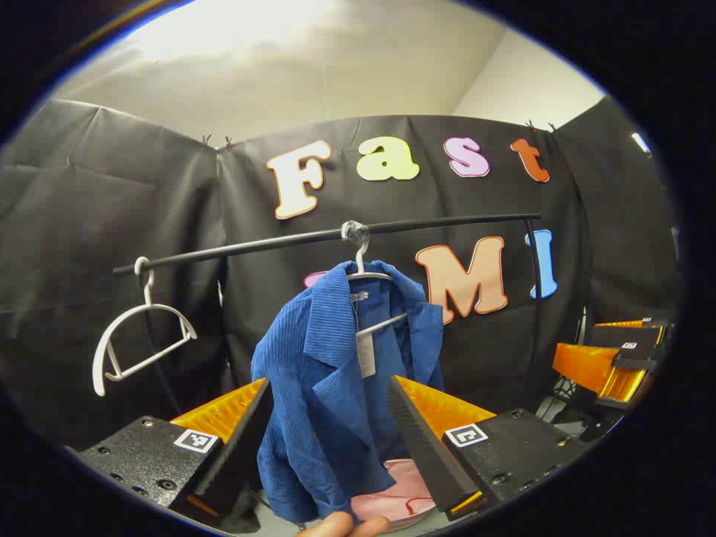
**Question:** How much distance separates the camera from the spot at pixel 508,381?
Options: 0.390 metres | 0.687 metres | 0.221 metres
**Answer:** 0.687 metres

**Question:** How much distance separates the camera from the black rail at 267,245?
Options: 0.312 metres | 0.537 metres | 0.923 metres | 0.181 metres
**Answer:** 0.312 metres

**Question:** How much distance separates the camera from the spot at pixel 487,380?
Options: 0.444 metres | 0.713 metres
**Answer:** 0.713 metres

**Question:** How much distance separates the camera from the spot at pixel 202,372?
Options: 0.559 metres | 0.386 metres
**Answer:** 0.559 metres

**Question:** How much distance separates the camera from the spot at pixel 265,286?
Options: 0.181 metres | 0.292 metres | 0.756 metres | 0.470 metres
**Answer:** 0.756 metres

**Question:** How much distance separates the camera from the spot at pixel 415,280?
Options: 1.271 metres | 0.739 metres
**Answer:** 0.739 metres

